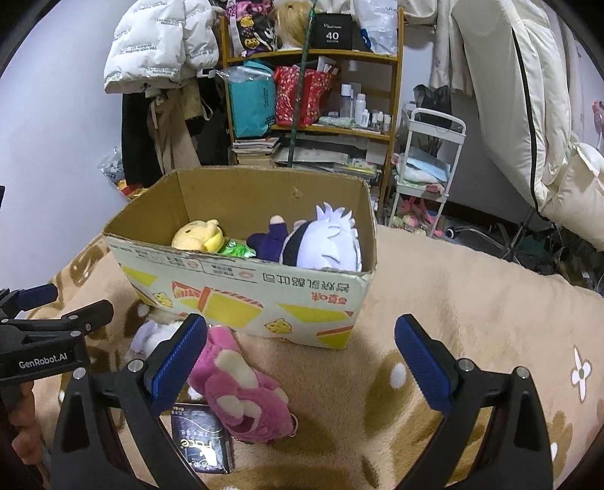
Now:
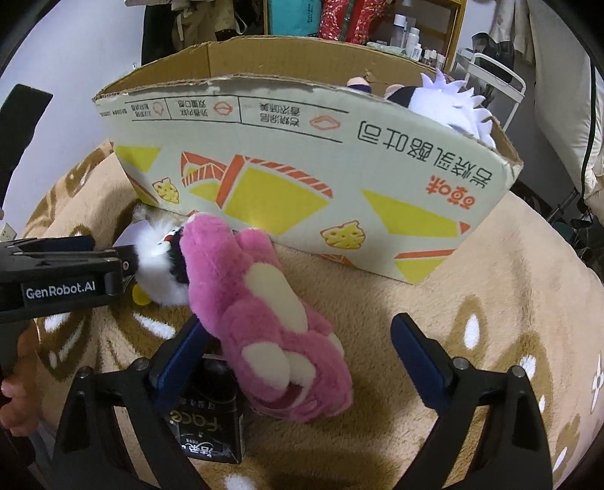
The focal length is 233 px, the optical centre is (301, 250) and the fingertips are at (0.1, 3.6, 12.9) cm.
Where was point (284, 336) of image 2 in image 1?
[240, 391]
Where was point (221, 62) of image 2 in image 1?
[189, 187]
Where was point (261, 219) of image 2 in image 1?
[227, 318]
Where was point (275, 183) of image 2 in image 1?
[229, 301]
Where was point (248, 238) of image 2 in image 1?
[216, 334]
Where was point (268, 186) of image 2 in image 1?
[226, 302]
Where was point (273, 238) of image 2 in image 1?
[237, 329]
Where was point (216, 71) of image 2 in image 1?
[186, 193]
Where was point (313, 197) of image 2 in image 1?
[252, 308]
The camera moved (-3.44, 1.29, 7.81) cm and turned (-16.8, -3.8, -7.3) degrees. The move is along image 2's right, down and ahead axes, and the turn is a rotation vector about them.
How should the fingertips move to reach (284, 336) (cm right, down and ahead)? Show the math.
Match in image 1: (240, 391)
Lens distortion: too large to triangulate
Depth ~ 8.8 cm
Right of the camera = (x - centre x) * depth / focal length = (284 - 301) * 8.8 / 233 = -0.6 cm
Down from the camera = (y - centre y) * depth / focal length = (336 - 250) * 8.8 / 233 = 3.2 cm
Offset = (right, down, depth) - fingertips = (-0.6, 3.2, 8.8) - (0.1, 3.6, 12.9) = (-0.7, -0.4, -4.1) cm
Between the fingers? maybe
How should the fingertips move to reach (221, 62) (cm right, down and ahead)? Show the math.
Match in image 1: (189, 187)
Lens distortion: too large to triangulate
Depth ~ 17.1 cm
Right of the camera ~ -8.2 cm
Down from the camera ~ -19.5 cm
Offset = (right, down, depth) - fingertips = (-8.2, -19.5, 17.1) - (0.1, 3.6, 12.9) = (-8.3, -23.1, 4.2) cm
Between the fingers? no
